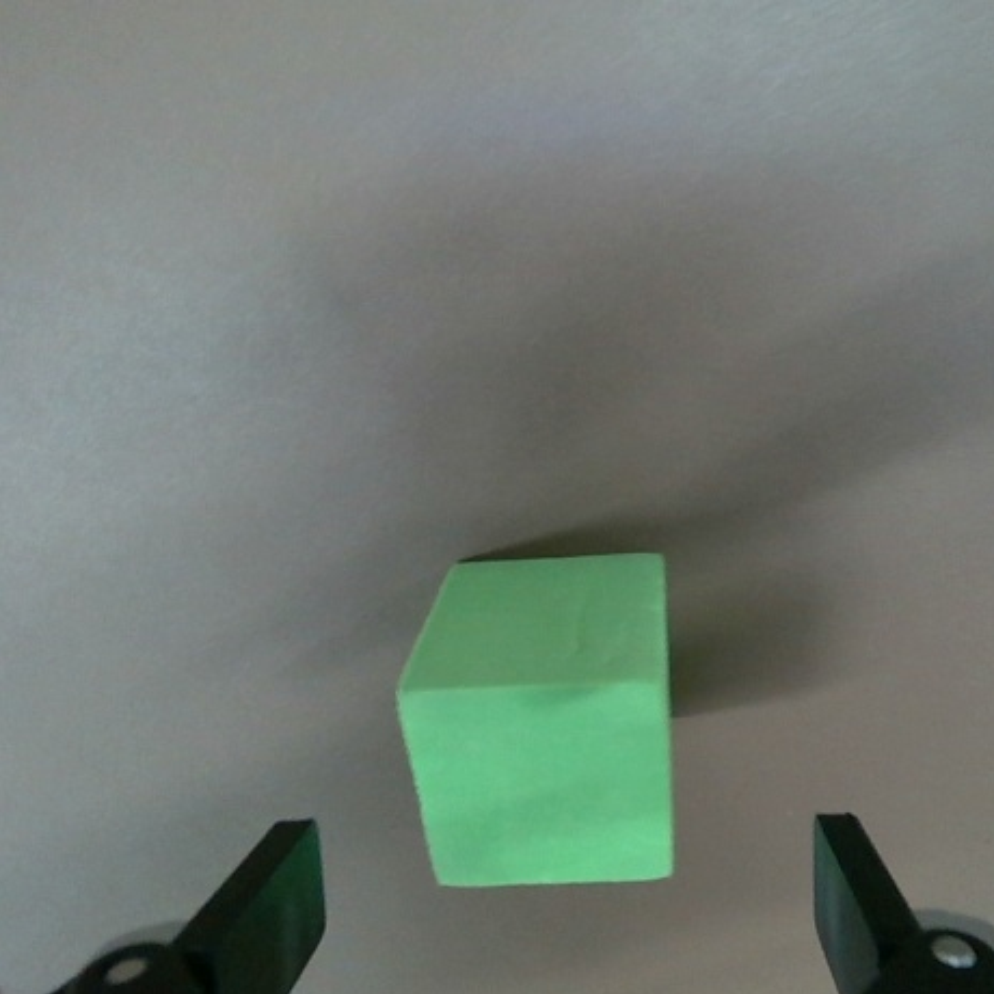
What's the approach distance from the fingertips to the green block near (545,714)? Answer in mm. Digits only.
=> 19
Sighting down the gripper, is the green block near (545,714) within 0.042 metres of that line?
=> yes
